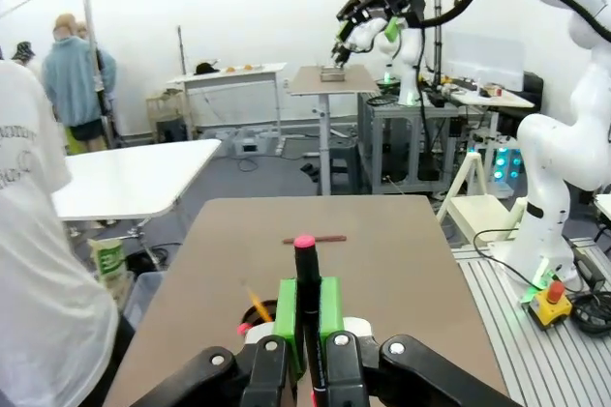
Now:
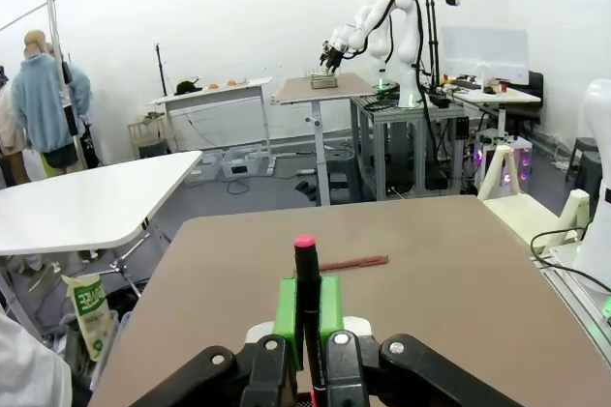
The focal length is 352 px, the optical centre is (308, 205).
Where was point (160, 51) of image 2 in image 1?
[181, 33]
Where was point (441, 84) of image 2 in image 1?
[441, 83]
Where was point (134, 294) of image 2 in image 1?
[148, 259]
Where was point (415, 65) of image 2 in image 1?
[416, 66]
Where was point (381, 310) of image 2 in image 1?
[334, 270]
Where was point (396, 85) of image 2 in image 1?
[400, 81]
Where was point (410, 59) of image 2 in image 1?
[411, 61]
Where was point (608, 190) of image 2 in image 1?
[529, 204]
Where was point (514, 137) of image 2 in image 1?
[507, 138]
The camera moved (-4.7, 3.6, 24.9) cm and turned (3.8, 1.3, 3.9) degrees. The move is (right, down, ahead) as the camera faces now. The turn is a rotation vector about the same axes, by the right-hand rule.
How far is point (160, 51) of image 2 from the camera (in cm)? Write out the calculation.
Same point in image 1: (181, 33)
Lens distortion: too large to triangulate
Estimated depth ≈ 356.6 cm
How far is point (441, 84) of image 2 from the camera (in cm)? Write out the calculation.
Same point in image 1: (441, 83)
Lens distortion: too large to triangulate
Estimated depth ≈ 244.8 cm
